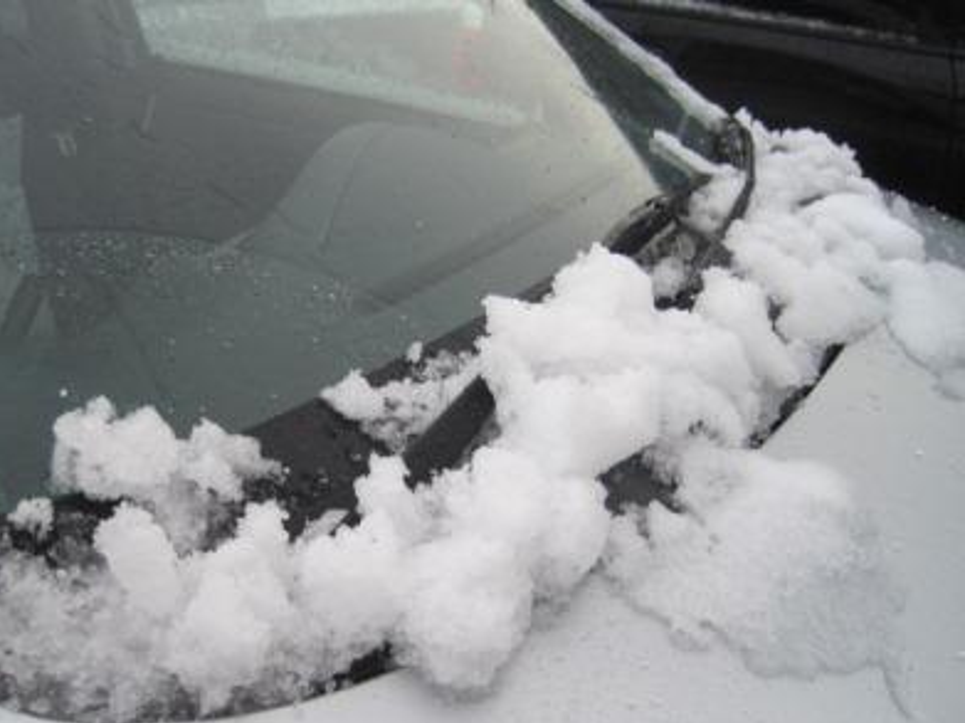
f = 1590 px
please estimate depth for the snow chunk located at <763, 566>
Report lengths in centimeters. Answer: 140 cm.
